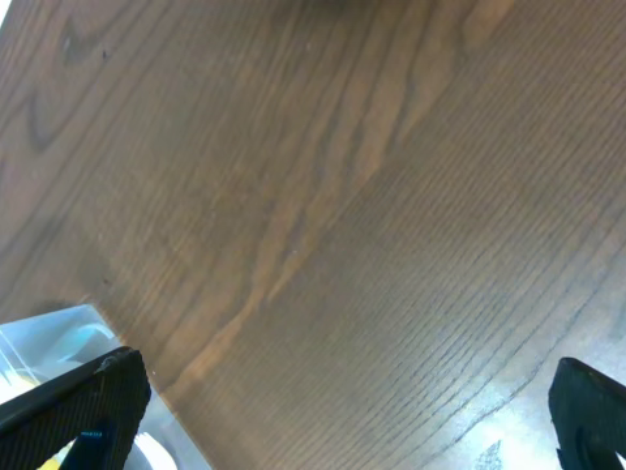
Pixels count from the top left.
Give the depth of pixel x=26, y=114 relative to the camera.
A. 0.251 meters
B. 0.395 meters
B.

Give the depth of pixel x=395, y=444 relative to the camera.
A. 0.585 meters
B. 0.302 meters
B.

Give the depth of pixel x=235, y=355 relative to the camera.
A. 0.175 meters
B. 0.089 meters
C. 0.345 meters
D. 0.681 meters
C.

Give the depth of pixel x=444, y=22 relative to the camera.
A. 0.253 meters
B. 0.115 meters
A.

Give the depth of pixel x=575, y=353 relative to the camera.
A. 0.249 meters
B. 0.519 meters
A.

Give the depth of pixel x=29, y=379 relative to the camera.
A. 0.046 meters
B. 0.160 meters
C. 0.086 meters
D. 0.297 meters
D.

